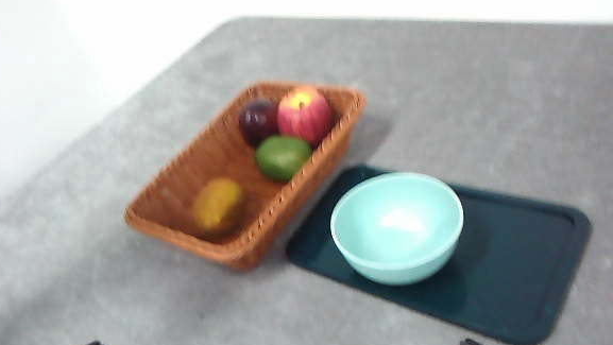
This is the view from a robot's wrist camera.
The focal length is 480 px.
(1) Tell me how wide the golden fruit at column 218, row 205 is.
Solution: 65 mm
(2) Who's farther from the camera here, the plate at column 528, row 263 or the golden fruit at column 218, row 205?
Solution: The golden fruit
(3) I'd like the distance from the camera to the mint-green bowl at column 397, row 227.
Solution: 497 mm
